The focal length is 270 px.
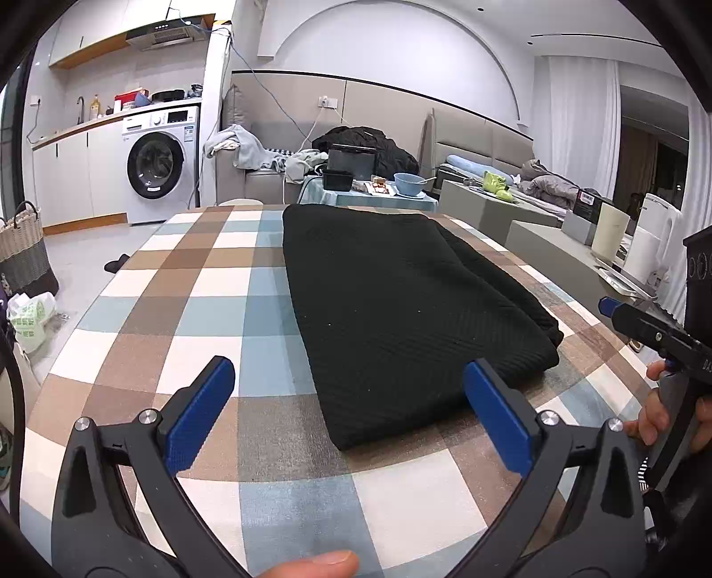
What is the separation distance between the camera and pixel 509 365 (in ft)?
0.675

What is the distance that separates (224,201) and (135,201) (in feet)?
3.228

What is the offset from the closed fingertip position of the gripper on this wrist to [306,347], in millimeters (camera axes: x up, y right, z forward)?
(-27, -36, 99)

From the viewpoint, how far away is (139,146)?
5.495 feet

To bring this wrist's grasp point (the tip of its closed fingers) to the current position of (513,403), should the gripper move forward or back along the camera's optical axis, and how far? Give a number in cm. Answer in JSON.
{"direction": "back", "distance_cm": 4.1}

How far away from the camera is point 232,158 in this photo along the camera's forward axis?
5.972 feet

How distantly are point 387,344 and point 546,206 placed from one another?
7.204 ft

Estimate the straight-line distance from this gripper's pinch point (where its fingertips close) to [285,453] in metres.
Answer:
0.102

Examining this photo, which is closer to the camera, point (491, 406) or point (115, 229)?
point (491, 406)

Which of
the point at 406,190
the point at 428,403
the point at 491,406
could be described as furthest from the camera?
the point at 406,190

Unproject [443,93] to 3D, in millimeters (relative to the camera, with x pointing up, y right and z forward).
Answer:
(2383, 1246, 2794)

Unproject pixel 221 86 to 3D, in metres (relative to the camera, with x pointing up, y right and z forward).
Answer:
(1.710, -1.136, 1.813)

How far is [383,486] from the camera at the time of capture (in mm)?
143

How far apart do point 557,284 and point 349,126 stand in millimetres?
2790

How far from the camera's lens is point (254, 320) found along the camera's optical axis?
0.276m

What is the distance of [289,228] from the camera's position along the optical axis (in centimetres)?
43.8

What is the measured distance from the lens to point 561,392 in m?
0.214

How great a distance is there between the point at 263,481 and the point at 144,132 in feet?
8.997

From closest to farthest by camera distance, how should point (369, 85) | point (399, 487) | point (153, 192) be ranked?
1. point (399, 487)
2. point (153, 192)
3. point (369, 85)

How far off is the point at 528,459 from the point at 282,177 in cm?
216.0

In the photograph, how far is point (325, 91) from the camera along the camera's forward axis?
2.438 meters

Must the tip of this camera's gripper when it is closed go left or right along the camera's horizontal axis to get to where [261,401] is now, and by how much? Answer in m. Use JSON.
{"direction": "left", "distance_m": 0.068}

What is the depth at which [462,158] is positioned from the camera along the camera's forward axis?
3084 millimetres

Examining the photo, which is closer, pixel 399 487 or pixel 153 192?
pixel 399 487

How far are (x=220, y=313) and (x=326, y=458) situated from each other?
19.2cm

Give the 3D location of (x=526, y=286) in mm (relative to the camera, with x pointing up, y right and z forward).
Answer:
(-18, 334, 431)

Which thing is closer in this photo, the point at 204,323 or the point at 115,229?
the point at 204,323
